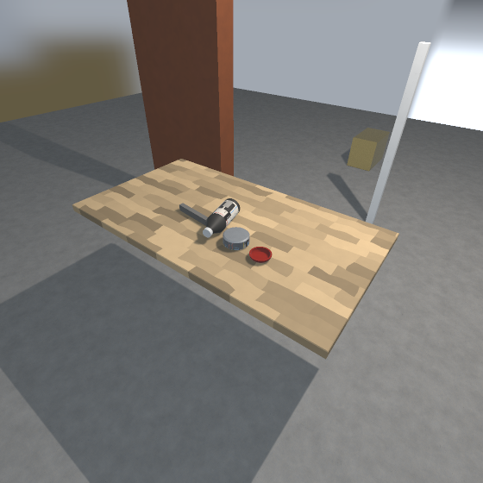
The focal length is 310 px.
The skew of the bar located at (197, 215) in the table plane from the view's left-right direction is 44°.
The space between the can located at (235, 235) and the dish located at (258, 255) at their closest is 0.027 m.
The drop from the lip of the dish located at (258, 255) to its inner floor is 0.012 m.
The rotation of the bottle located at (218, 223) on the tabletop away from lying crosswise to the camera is 66°.
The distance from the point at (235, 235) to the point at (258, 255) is 0.100 m.
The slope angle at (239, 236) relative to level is 2°.
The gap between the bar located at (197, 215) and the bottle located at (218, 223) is 0.010 m.
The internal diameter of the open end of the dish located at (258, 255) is 0.059 m.
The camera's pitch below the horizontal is 37°.
